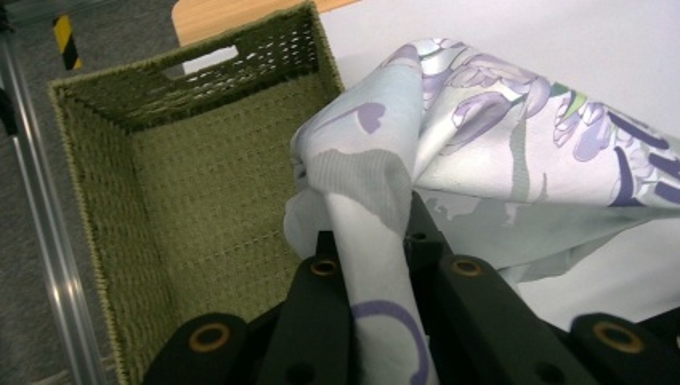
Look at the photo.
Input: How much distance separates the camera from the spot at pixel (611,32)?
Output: 45.8 cm
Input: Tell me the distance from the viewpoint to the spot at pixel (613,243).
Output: 42.3 cm
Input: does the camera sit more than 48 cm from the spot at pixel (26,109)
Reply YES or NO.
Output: YES
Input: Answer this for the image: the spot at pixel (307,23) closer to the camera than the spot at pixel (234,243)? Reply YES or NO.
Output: YES
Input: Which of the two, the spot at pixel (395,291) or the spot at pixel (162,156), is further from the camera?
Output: the spot at pixel (162,156)
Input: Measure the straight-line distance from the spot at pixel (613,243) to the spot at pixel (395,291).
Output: 48.3 cm
